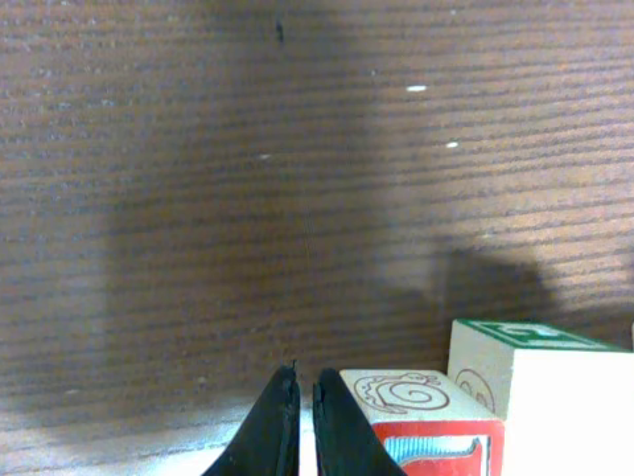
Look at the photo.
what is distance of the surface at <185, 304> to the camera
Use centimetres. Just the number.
11
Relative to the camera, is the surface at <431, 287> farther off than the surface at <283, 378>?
yes
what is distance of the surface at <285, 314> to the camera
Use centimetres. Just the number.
11
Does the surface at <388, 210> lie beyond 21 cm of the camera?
no
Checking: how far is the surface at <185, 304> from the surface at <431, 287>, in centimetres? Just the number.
6
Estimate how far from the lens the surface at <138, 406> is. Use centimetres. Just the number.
10
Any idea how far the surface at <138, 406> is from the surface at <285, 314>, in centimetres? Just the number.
4
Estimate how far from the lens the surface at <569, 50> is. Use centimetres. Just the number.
12
